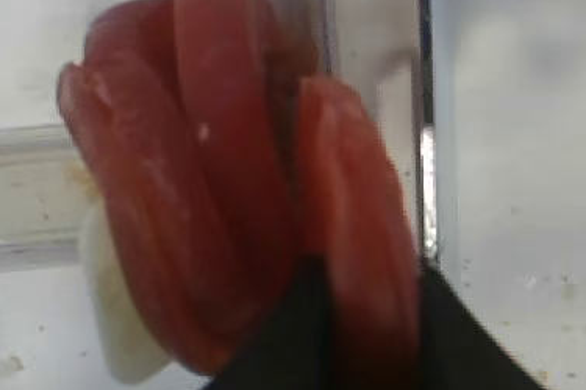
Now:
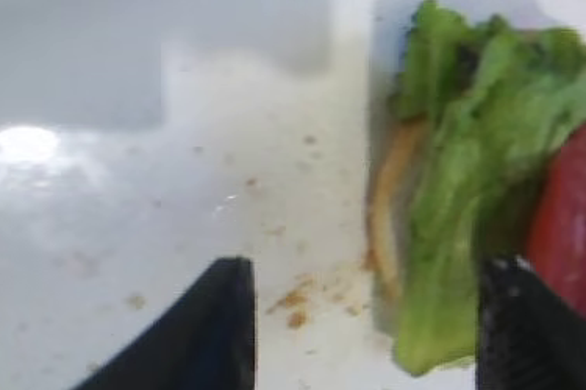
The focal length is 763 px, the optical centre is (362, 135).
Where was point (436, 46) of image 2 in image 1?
out of view
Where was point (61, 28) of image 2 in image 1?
out of view
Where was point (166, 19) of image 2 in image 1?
out of view
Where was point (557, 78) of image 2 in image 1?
out of view
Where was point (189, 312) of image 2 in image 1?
on the gripper
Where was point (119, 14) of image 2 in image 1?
out of view
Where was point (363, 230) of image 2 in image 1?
out of view
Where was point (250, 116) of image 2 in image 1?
out of view
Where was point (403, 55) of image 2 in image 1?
out of view
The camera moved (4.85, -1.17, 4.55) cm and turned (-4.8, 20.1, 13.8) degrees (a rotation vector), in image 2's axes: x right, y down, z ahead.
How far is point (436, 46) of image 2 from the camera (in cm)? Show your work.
In image 1: out of view, so can't triangulate
Estimated depth ~ 16.4 cm
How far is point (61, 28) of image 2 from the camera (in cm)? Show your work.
In image 1: out of view, so can't triangulate
Estimated depth ~ 15.3 cm
